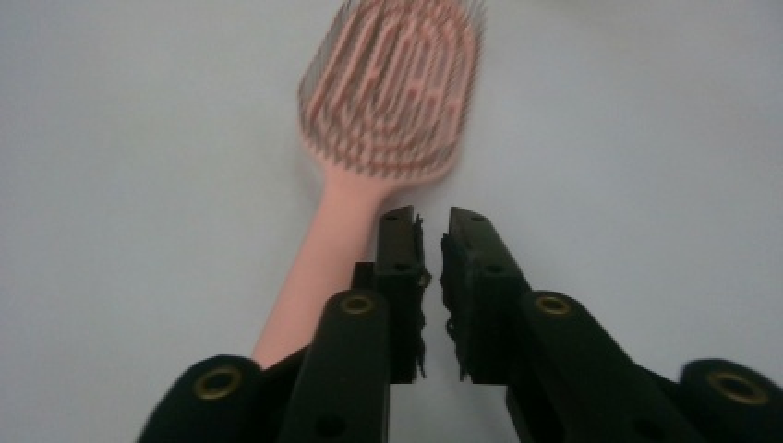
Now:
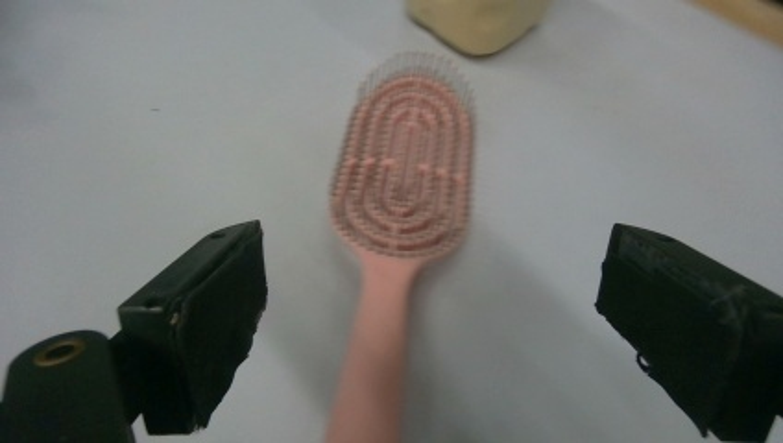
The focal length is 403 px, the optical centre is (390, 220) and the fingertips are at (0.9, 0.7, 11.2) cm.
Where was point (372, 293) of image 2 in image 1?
[333, 208]
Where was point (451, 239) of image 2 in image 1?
[433, 165]
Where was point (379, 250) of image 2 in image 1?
[348, 165]
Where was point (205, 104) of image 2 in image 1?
out of view
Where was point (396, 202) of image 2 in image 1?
[376, 118]
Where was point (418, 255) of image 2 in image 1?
[391, 176]
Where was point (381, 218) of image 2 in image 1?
[356, 134]
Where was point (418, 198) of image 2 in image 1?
[403, 117]
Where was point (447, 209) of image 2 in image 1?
[436, 133]
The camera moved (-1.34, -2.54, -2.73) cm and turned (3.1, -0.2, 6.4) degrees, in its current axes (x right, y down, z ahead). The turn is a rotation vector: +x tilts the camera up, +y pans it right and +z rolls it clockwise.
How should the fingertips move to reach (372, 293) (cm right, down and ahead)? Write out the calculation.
Match in image 1: (333, 208)
Lens distortion: small
Corrected for the turn = (333, 208) rotated by (-3.1, 0.2, -6.4) degrees = (335, 236)
Parallax in y = 236 − 293 = -57 px
Pixels from centre = 236 − 220 = 16 px
Depth = (focal length × move down − pixels from centre × move ahead) ÷ parallax = (403 × (-2.54) − 16 × (-2.73)) ÷ (-57) = (-1023.62 − (-43.68)) ÷ (-57) = -979.94 ÷ (-57) = 17.2 cm
Right of the camera = (x − centre x) × depth ÷ focal length = (372 − 390) × 17.2 ÷ 403 = -0.8 cm
Down from the camera = (y − centre y) × depth ÷ focal length = (293 − 220) × 17.2 ÷ 403 = 3.1 cm
From the fingertips = (right, down, depth) − fingertips = (-0.8, 3.1, 17.2) − (0.9, 0.7, 11.2) = (-1.7, 2.4, 6.0) cm
Would closing now pinch that exact spot? no
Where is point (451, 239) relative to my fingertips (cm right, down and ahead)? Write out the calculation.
Match in image 1: (433, 165)
Lens distortion: small
Corrected for the turn = (433, 165) rotated by (-3.1, 0.2, -6.4) degrees = (429, 183)
Parallax in y = 183 − 239 = -56 px
Pixels from centre = 183 − 220 = -37 px
Depth = (focal length × move down − pixels from centre × move ahead) ÷ parallax = (403 × (-2.54) − (-37) × (-2.73)) ÷ (-56) = (-1023.62 − 101.01) ÷ (-56) = -1124.63 ÷ (-56) = 20.1 cm
Right of the camera = (x − centre x) × depth ÷ focal length = (451 − 390) × 20.1 ÷ 403 = 3.0 cm
Down from the camera = (y − centre y) × depth ÷ focal length = (239 − 220) × 20.1 ÷ 403 = 0.9 cm
From the fingertips = (right, down, depth) − fingertips = (3.0, 0.9, 20.1) − (0.9, 0.7, 11.2) = (2.1, 0.2, 8.9) cm
Would closing now pinch that exact spot? no
